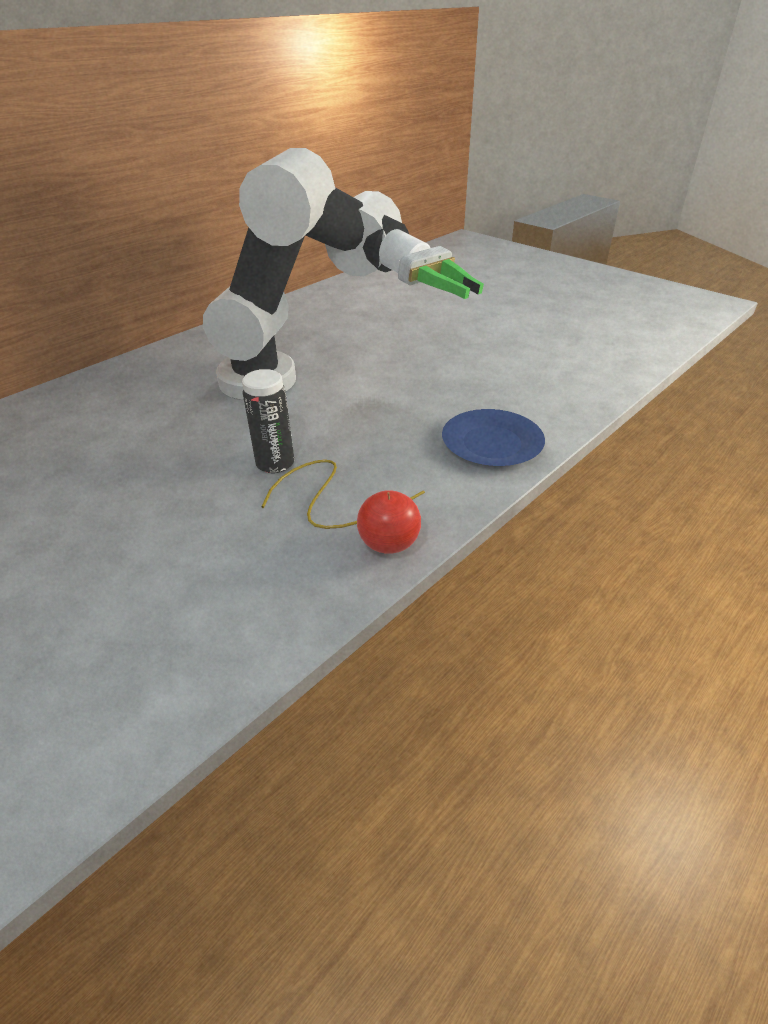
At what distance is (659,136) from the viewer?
11.232 feet

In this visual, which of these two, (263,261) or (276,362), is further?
(276,362)

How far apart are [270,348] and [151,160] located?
0.425 metres

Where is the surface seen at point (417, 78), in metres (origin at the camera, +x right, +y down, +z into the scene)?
(0.082, -1.058, 1.496)

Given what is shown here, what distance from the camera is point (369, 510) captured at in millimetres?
767

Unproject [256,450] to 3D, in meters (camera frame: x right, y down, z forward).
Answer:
(-0.191, -0.092, 0.917)

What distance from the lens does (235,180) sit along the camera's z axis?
127.0cm

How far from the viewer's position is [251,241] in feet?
3.123

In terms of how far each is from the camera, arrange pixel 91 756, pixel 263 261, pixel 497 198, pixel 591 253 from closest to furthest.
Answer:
pixel 91 756 → pixel 263 261 → pixel 591 253 → pixel 497 198

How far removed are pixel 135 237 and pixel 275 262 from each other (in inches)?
15.48

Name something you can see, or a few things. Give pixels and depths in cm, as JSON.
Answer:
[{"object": "plate", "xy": [493, 437], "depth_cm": 100.2}]

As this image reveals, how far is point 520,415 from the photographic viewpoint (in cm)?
103.0

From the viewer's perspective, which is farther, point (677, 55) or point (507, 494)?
point (677, 55)

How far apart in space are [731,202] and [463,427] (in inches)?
133.89

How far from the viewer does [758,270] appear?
3267 millimetres

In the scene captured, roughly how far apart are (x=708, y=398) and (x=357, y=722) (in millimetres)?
1816

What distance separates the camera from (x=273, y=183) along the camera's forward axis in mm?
865

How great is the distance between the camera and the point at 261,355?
1087 mm
